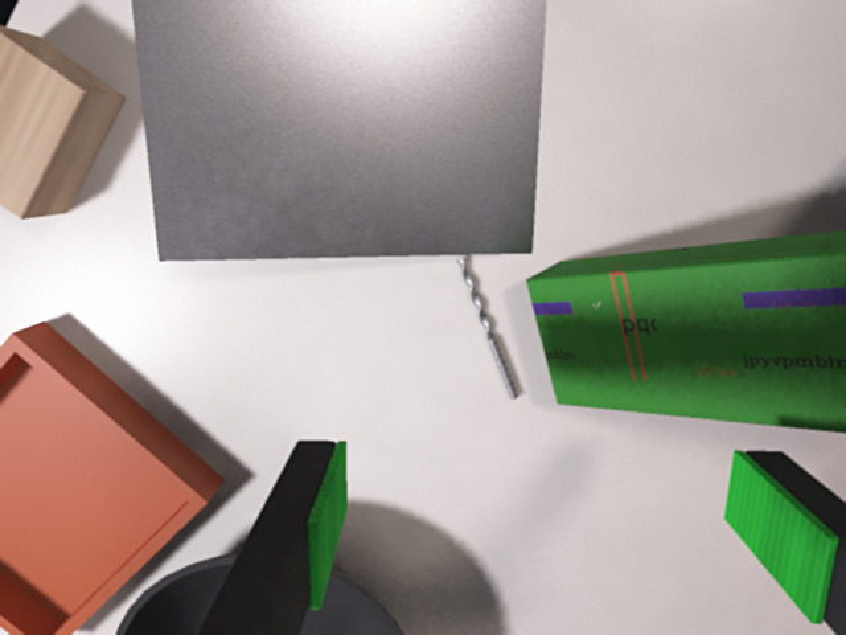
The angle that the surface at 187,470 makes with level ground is 90°.
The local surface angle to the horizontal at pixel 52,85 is 0°.
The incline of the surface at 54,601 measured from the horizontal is 0°.
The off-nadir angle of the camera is 15°.
